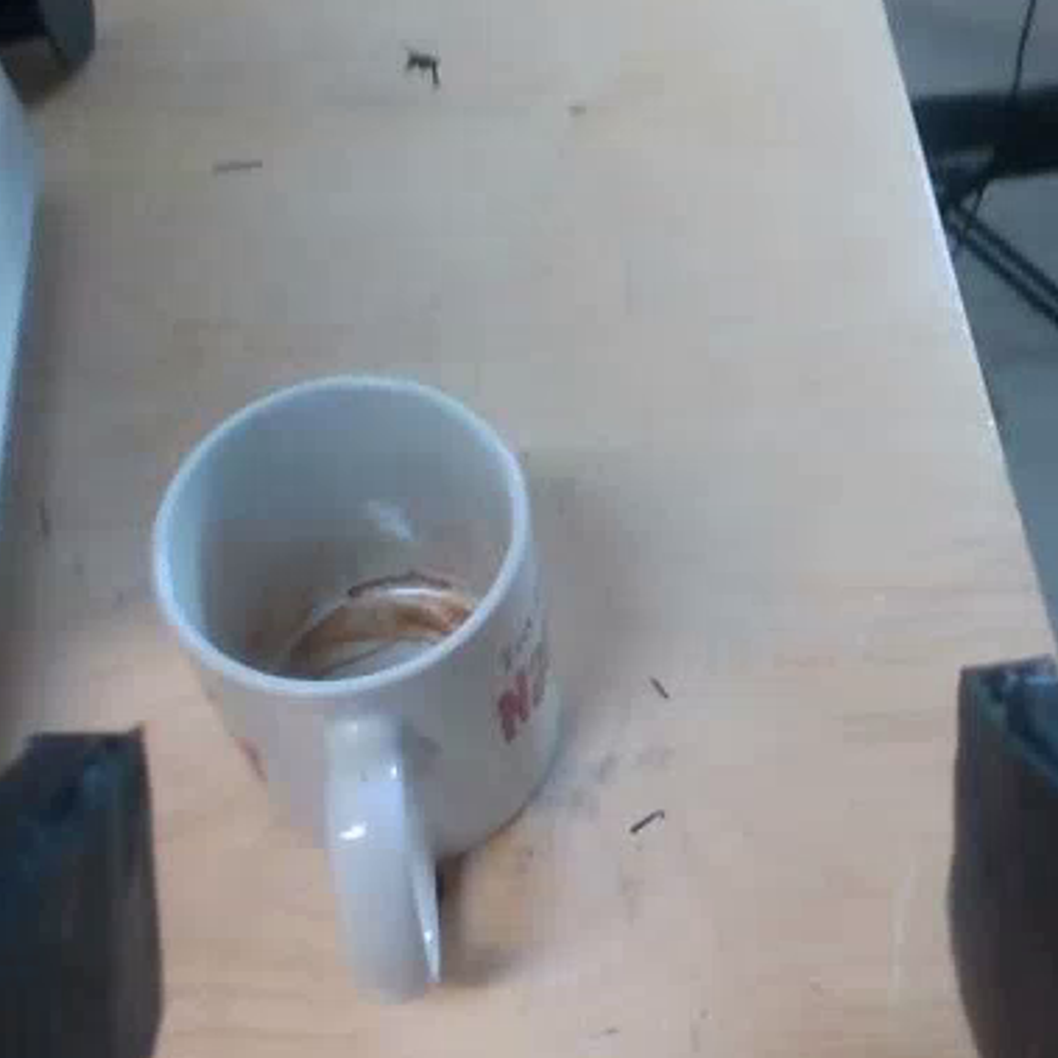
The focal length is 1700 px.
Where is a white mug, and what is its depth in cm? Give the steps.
Pixel: (339, 489)
Opposite edges: (266, 397), (496, 831)
Size in the image = sqrt((496 - 266)^2 + (831 - 397)^2) = 491 px
Real size: about 11.9 cm
Depth = focal length * real size / size in the image = 1700 * 11.9 / 491 = 41.2 cm
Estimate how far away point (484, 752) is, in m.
0.384
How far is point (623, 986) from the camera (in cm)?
39.5
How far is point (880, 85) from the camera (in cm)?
56.0
